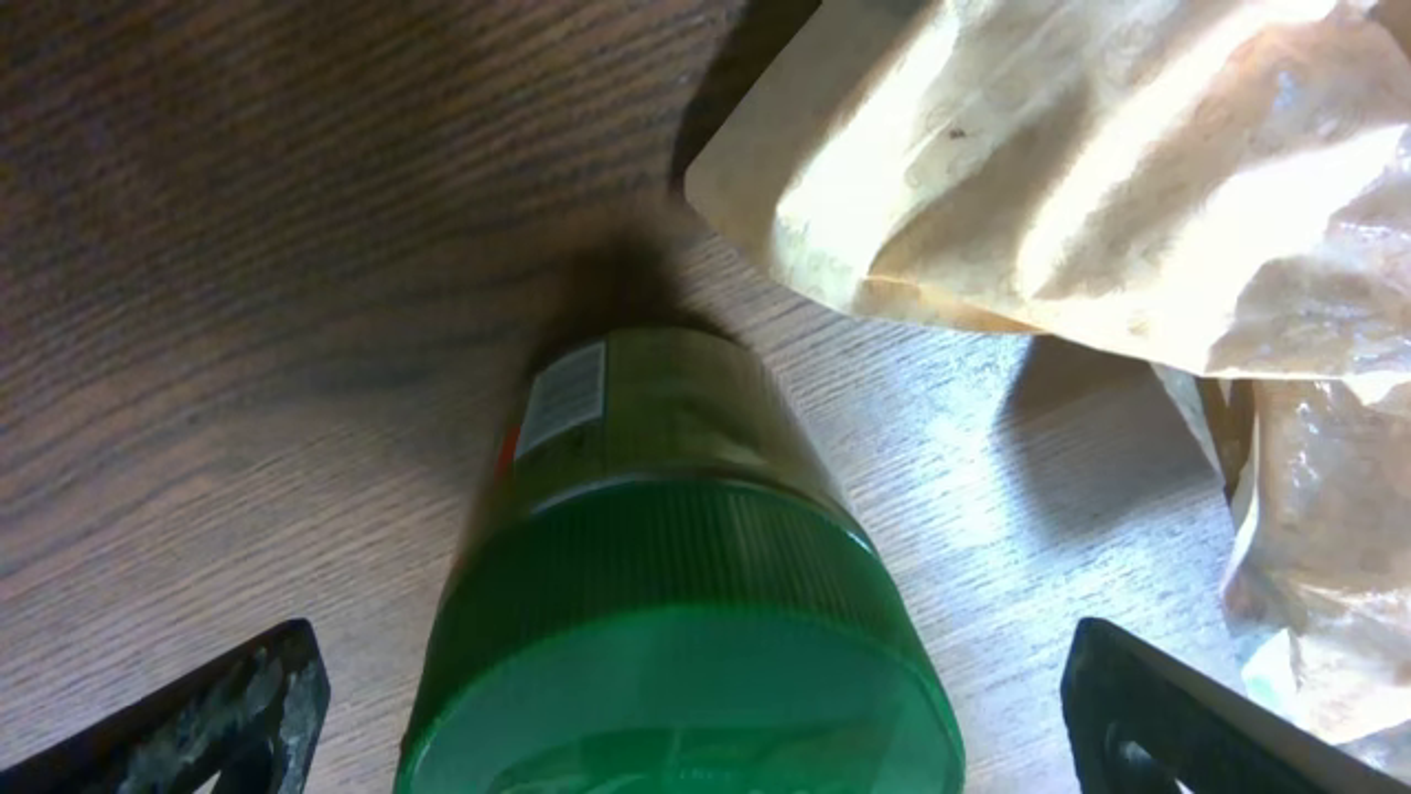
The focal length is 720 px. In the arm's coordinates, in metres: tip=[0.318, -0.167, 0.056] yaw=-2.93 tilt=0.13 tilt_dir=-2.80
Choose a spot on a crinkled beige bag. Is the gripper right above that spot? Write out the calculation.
Crinkled beige bag: at (1105, 173)
Spot straight below the gripper: (697, 657)
Error right in the picture ≈ 0.066 m
Error up in the picture ≈ 0.058 m
Picture right, in the arm's axes = (cos(yaw), sin(yaw)) = (cos(-2.93), sin(-2.93)) = (-0.978, -0.210)
Picture up, in the arm's axes = (-sin(yaw), cos(yaw)) = (0.210, -0.978)
Move = error right × picture right + error up × picture up = 0.066 × (-0.978, -0.210) + 0.058 × (0.210, -0.978) = (-0.052, -0.071) m
Goal = tip + move = (0.318, -0.167) + (-0.052, -0.071) = (0.266, -0.238) m
Distance to move = √((-0.052)² + (-0.071)²) = 0.088 m
Lined up (within 0.02 m)? 0.088 ≥ 0.02, so no
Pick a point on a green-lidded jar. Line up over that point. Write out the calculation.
Green-lidded jar: at (677, 653)
Spot straight below the gripper: (697, 657)
Error right in the picture ≈ -0.004 m
Error up in the picture ≈ 0.017 m
Picture right, in the arm's axes = (cos(yaw), sin(yaw)) = (cos(-2.93), sin(-2.93)) = (-0.978, -0.210)
Picture up, in the arm's axes = (-sin(yaw), cos(yaw)) = (0.210, -0.978)
Move = error right × picture right + error up × picture up = -0.004 × (-0.978, -0.210) + 0.017 × (0.210, -0.978) = (0.007, -0.016) m
Goal = tip + move = (0.318, -0.167) + (0.007, -0.016) = (0.325, -0.183) m
Distance to move = √(0.007² + (-0.016)²) = 0.017 m
Lined up to begin with (within 0.02 m)? 0.017 < 0.02, so yes
